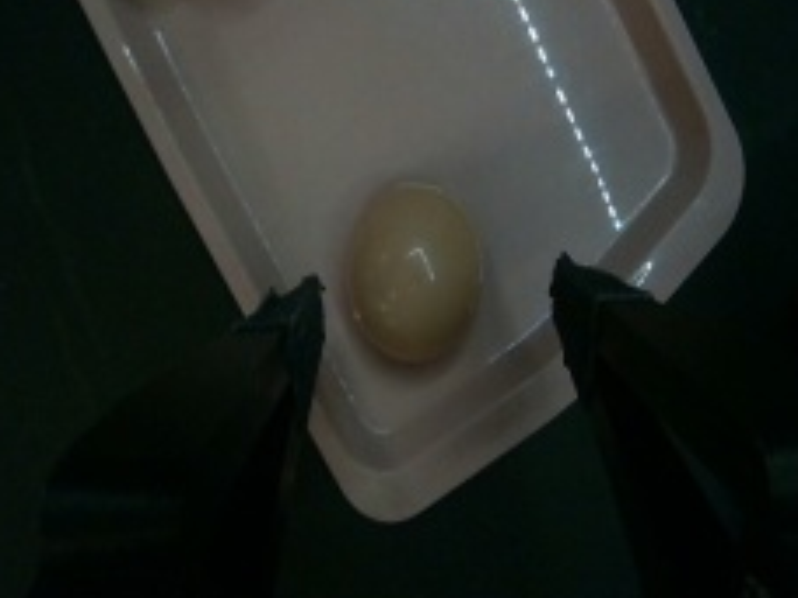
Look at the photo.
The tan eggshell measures 39mm across.
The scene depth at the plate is 183mm.
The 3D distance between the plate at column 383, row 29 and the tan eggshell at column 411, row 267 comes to 63mm.
